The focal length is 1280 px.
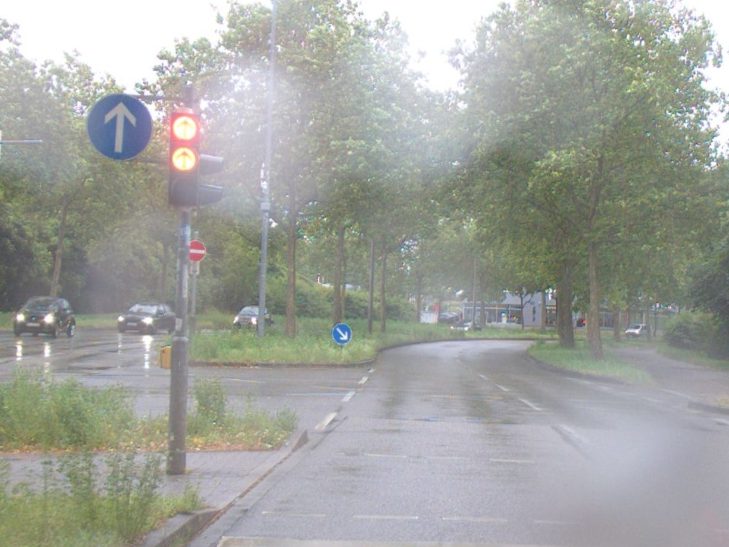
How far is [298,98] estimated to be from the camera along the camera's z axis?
43663 millimetres

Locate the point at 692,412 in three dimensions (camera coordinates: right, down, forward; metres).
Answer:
(6.11, 2.46, 23.41)

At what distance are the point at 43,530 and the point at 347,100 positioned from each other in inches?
1504

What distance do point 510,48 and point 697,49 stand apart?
6494 mm

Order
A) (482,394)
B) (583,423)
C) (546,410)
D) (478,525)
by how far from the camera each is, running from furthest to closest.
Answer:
(482,394)
(546,410)
(583,423)
(478,525)

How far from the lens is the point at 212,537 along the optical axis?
8715mm

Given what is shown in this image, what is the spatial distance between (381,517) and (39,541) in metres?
2.95

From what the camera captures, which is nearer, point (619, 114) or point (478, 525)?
point (478, 525)

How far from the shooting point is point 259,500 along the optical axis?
10578 millimetres

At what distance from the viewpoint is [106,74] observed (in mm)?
63436

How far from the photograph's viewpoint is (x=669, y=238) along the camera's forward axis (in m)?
50.5

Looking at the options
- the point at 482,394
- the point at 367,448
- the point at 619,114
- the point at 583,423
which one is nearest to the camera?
the point at 367,448

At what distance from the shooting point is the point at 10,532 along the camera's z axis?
793cm

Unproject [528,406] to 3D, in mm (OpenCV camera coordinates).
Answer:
(2920, 2270, 22769)

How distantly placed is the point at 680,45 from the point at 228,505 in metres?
37.0

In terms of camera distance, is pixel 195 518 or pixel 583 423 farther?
pixel 583 423

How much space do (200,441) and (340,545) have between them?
571 cm

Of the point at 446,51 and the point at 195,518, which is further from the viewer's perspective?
the point at 446,51

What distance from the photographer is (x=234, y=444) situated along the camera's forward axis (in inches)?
565

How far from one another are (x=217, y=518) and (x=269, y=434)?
489 centimetres

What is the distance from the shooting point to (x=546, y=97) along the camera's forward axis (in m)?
43.3

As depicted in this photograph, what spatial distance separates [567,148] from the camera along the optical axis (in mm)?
42740

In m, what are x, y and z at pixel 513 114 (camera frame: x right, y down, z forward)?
(5.09, -5.17, 43.54)
